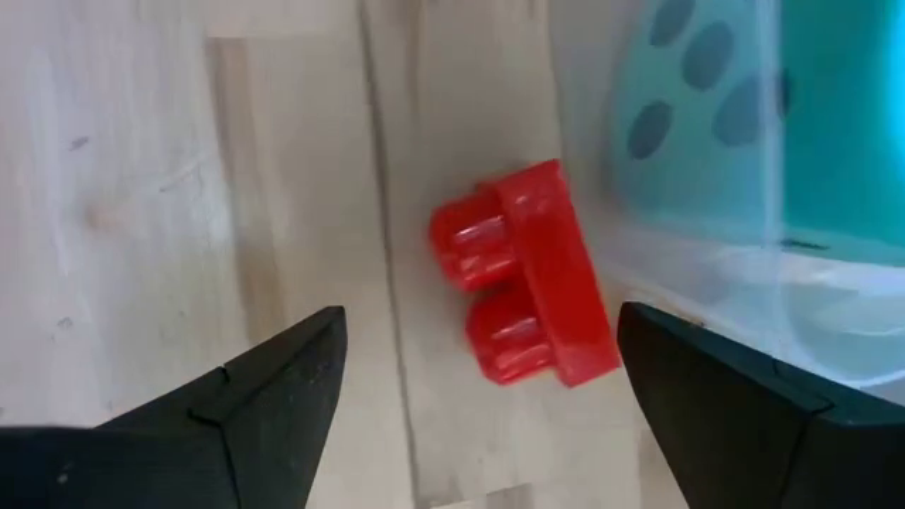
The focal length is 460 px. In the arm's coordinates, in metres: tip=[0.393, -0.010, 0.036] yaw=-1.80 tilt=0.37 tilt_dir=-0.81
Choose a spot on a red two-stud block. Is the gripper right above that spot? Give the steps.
Red two-stud block: at (506, 242)
Where the gripper would land: (455, 301)
Offset right in the image ≈ 0.009 m
Offset up in the image ≈ 0.020 m
Image right, in the arm's axes = (cos(yaw), sin(yaw)) = (cos(-1.80), sin(-1.80)) = (-0.227, -0.974)
Image up, in the arm's axes = (-sin(yaw), cos(yaw)) = (0.974, -0.227)
Move = offset right × image right + offset up × image up = 0.009 × (-0.227, -0.974) + 0.020 × (0.974, -0.227) = (0.017, -0.013) m
Goal = tip + move = (0.393, -0.010) + (0.017, -0.013) = (0.410, -0.023) m
Length of the move = √(0.017² + (-0.013)²) = 0.021 m
Lined up (within 0.02 m)? 0.021 ≥ 0.02, so no
